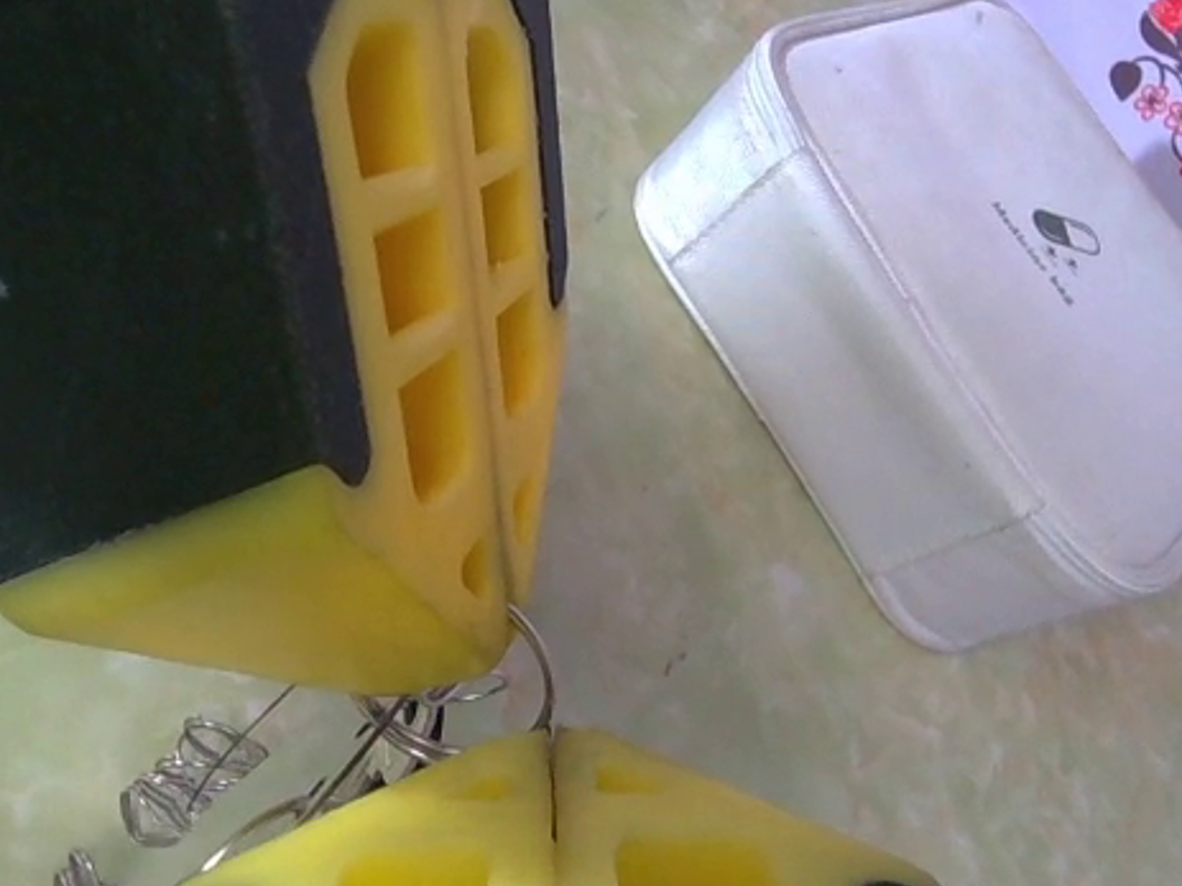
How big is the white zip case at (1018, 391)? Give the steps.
Actual span ≈ 24.9 cm
Opposite edges: (783, 26), (1147, 591)
Span in pixels = √((1147 − 783)² + (591 − 26)²) = 672 px
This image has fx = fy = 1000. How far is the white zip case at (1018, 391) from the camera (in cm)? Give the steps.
Depth = focal length × actual span / span in pixels = 1000 × 24.9 / 672 = 37.1 cm
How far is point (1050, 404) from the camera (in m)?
0.368
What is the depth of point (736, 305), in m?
0.406
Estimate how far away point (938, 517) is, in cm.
37.0
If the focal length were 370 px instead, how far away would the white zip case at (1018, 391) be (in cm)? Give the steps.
Depth = focal length × actual span / span in pixels = 370 × 24.9 / 672 = 13.7 cm
